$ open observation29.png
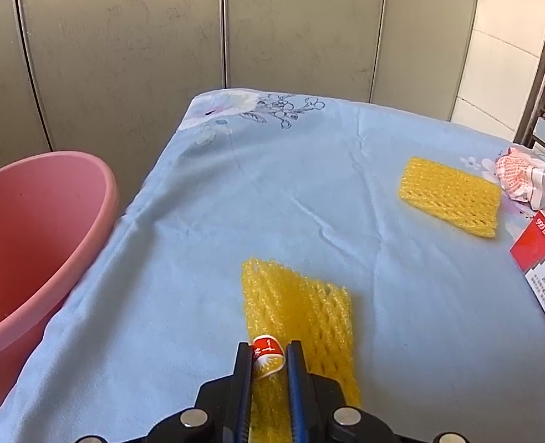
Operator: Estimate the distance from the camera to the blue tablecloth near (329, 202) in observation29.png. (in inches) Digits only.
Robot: 9
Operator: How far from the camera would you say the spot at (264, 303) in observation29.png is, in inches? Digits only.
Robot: 5
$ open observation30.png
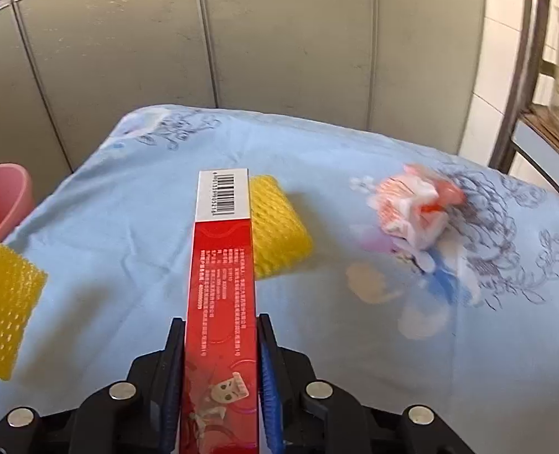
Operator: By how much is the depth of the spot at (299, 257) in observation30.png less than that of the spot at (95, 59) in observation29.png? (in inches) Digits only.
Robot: 13
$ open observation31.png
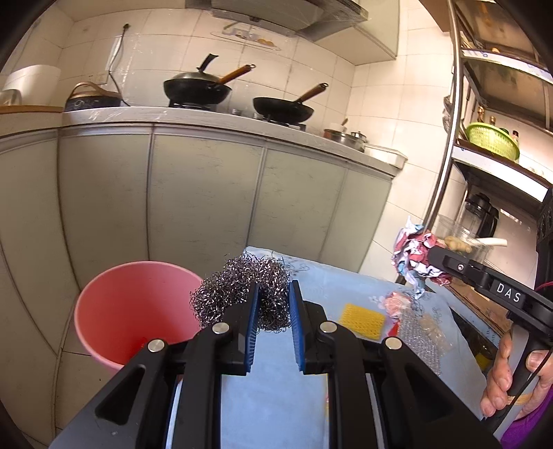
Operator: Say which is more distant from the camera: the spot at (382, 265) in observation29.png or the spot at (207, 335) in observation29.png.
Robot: spot at (382, 265) in observation29.png
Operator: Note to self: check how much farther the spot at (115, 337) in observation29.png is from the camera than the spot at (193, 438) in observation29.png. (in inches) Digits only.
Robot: 3
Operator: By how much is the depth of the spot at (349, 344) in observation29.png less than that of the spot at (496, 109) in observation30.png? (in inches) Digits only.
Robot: 27
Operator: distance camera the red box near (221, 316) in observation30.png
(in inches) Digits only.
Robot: 4
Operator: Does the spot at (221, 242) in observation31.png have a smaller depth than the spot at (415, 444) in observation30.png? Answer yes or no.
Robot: no
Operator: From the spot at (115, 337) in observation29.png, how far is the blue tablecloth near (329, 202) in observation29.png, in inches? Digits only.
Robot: 6
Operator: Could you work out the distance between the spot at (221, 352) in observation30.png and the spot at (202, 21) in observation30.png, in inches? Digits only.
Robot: 28
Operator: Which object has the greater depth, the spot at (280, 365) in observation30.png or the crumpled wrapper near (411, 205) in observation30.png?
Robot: crumpled wrapper near (411, 205) in observation30.png
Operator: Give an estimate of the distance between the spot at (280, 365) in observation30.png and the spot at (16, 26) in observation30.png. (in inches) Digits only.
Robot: 33
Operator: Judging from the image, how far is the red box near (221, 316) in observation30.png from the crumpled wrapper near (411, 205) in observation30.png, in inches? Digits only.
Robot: 6
